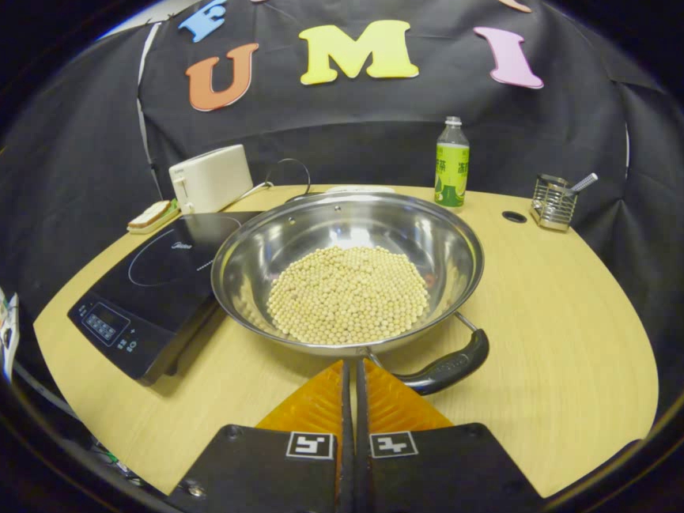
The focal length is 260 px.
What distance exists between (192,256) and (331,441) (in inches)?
12.89

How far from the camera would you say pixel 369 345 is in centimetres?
14.1

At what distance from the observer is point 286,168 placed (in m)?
0.771

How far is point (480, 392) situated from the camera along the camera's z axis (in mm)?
159

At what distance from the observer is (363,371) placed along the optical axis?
0.410ft

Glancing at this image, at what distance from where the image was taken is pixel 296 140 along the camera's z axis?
715 millimetres

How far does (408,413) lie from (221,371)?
19.0 cm

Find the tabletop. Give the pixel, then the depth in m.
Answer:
(553, 330), 0.191 m

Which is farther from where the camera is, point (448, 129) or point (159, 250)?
point (448, 129)

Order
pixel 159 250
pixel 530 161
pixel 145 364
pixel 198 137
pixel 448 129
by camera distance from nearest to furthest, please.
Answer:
pixel 145 364
pixel 159 250
pixel 448 129
pixel 530 161
pixel 198 137

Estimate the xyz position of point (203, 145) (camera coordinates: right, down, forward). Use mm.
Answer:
(-496, -456, 732)

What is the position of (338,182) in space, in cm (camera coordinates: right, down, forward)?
(-1.3, -26.5, 76.7)

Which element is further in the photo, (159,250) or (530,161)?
(530,161)

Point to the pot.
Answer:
(353, 224)

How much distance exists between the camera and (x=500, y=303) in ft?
0.799

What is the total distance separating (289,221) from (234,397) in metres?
0.250

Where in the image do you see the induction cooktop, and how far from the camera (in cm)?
(156, 291), 24.3 cm

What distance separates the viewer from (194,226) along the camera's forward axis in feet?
1.328

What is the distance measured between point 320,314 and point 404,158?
0.616 metres

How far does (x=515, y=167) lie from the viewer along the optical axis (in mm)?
587
